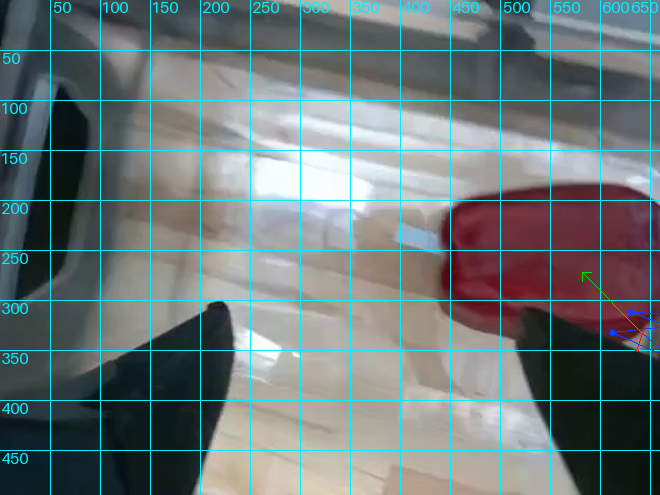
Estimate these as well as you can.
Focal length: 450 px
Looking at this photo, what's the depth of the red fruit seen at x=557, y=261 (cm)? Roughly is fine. approx. 17 centimetres
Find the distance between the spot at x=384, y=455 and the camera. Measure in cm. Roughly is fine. approx. 22 centimetres
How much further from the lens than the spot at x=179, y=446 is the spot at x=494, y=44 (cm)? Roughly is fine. approx. 13 centimetres
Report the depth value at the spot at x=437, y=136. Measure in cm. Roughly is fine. approx. 22 centimetres
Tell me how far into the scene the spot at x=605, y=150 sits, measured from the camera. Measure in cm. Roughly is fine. approx. 21 centimetres
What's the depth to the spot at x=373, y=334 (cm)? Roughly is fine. approx. 23 centimetres
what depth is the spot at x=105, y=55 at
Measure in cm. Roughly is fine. approx. 24 centimetres
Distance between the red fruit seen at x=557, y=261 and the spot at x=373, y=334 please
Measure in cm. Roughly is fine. approx. 10 centimetres
